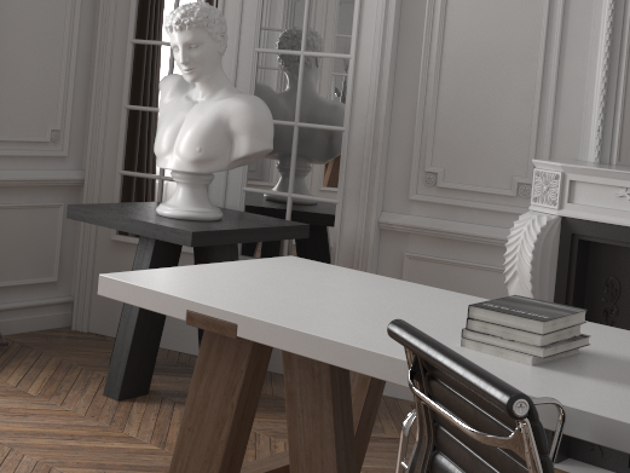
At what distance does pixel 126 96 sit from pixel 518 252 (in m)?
2.17

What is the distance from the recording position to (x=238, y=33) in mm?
5040

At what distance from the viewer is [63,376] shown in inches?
184

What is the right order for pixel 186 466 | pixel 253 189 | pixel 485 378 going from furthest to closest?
pixel 253 189 → pixel 186 466 → pixel 485 378

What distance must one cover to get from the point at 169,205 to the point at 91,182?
1.05 m

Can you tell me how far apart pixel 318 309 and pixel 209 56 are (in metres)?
1.81

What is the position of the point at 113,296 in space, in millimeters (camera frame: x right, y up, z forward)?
(-575, -173, 3048)

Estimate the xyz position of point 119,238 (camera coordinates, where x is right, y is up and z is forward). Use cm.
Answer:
(-99, -2, 537)

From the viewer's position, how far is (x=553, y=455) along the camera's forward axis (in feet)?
7.33

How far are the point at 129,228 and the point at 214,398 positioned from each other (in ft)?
5.12

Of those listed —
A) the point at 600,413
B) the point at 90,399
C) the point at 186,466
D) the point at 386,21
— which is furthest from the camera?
the point at 386,21

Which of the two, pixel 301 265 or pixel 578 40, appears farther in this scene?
pixel 578 40

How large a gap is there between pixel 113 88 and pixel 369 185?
4.74ft

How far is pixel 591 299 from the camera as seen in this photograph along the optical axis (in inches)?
169

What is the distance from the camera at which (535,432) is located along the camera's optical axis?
1622 millimetres

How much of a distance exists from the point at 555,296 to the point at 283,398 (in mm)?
1256

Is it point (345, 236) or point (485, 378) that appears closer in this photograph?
point (485, 378)

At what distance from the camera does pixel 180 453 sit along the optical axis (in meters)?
3.02

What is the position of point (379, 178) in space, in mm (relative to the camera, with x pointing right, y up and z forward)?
(285, 262, 4837)

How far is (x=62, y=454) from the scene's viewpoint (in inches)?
148

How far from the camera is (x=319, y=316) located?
2.84 metres

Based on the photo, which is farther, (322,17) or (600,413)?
(322,17)

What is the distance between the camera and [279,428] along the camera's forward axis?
4.33 metres
